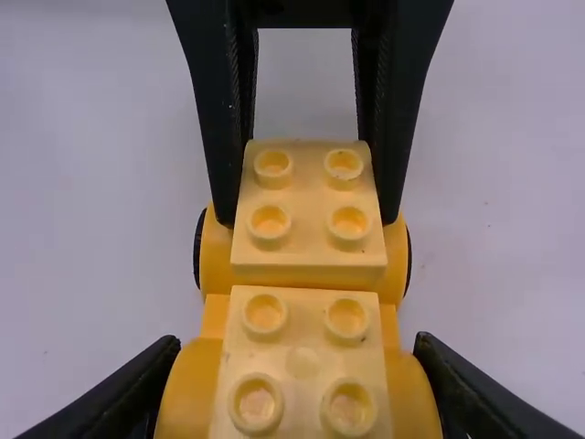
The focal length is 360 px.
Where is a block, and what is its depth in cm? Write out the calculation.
Position in the image: (303, 366)
Opposite edges: (220, 362), (384, 362)
Size in pixels = 384 - 220 = 164 px
Physical size: about 3.0 cm
Depth = focal length * physical size / size in pixels = 360 * 3.0 / 164 = 6.6 cm
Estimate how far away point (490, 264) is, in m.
0.130
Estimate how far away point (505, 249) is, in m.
0.134
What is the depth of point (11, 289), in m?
0.117
